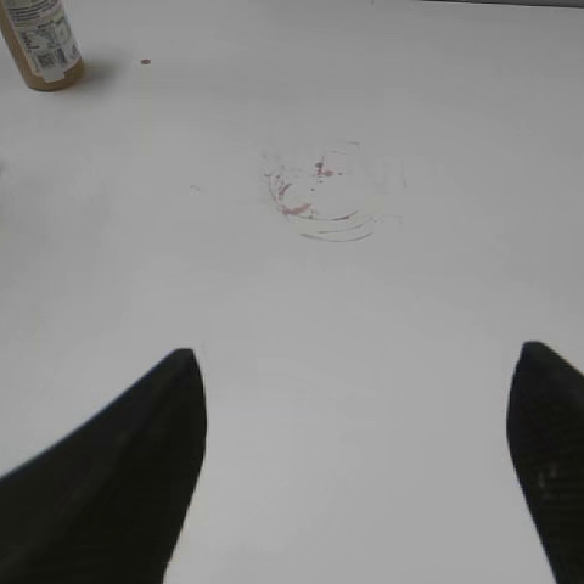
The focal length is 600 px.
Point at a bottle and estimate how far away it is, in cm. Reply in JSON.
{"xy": [33, 24], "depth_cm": 46.7}
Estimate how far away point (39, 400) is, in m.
0.332
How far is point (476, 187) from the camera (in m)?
0.450
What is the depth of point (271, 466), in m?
0.314
